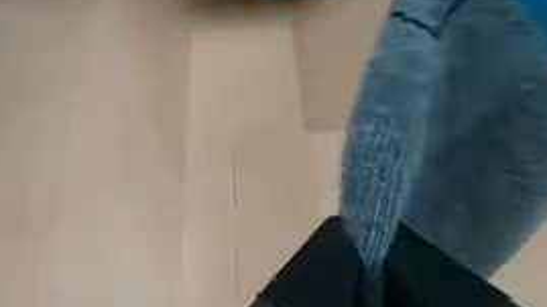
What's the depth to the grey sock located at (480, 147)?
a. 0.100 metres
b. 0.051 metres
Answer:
a. 0.100 metres
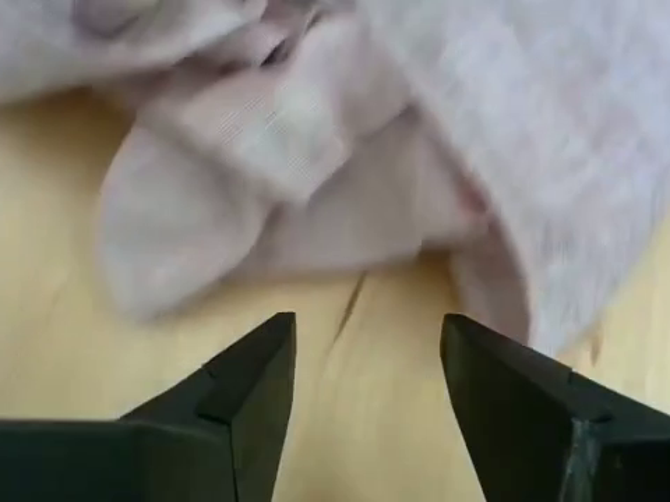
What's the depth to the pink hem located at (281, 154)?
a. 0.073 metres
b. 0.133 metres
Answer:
b. 0.133 metres
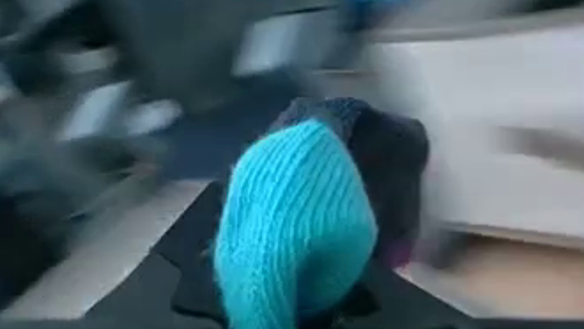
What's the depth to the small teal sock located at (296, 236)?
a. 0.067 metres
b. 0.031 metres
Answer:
a. 0.067 metres
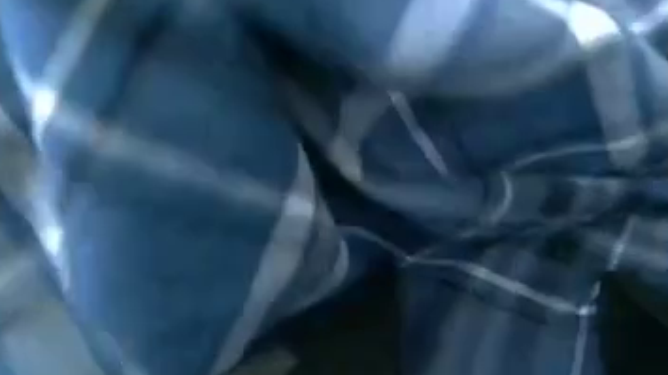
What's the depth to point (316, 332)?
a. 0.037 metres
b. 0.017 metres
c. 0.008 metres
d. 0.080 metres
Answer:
d. 0.080 metres
